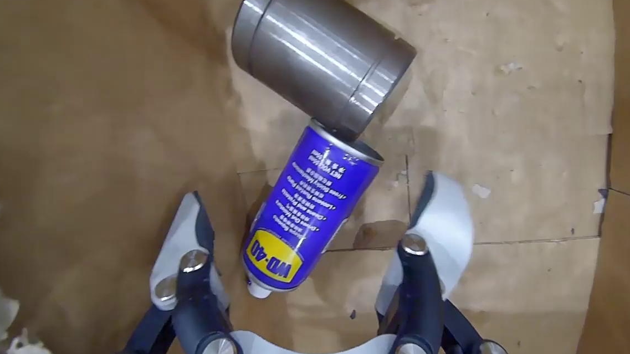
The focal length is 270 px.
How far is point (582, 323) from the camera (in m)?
0.158
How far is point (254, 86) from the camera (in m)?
0.163
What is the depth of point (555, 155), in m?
0.138
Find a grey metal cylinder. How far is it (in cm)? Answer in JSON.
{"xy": [299, 39], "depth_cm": 10.2}
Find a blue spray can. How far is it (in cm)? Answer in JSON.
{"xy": [326, 175], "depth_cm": 12.0}
